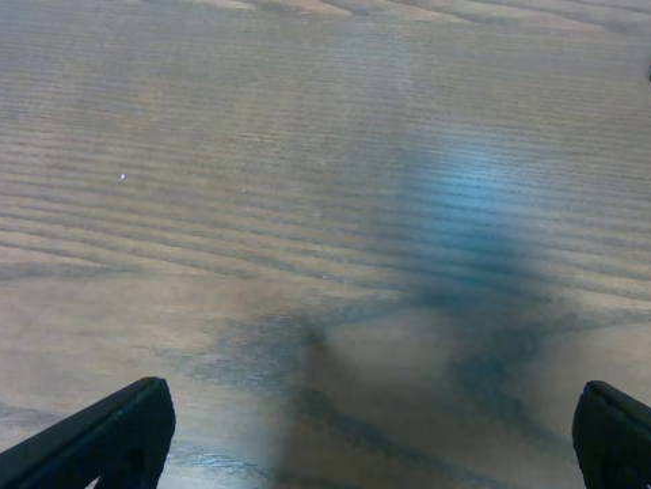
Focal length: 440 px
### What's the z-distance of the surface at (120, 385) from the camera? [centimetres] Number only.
19.3

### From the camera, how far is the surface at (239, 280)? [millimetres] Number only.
207

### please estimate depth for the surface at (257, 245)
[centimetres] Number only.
21.4

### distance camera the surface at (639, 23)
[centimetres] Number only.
25.5

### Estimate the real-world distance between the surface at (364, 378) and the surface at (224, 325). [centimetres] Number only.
6.6

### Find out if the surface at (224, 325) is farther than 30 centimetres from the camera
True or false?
False.

